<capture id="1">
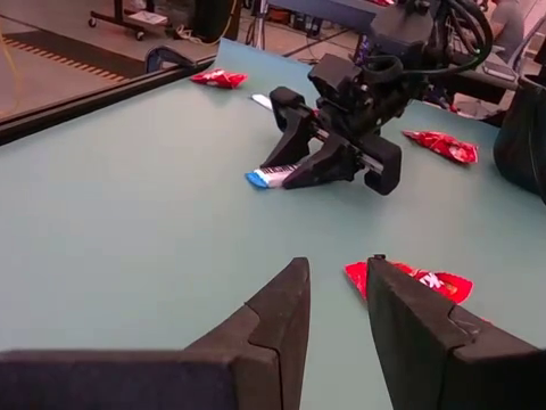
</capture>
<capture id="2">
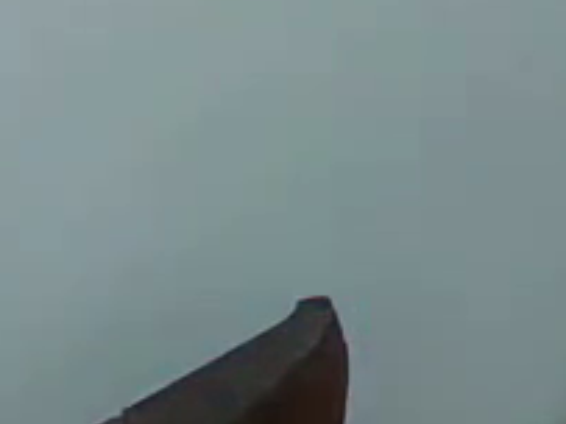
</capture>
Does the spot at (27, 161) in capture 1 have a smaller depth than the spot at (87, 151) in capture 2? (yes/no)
no

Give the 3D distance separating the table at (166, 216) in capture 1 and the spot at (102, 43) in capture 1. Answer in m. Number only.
3.889

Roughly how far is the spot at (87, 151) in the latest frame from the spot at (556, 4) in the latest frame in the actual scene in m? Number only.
0.095

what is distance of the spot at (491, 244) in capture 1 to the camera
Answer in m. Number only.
0.368

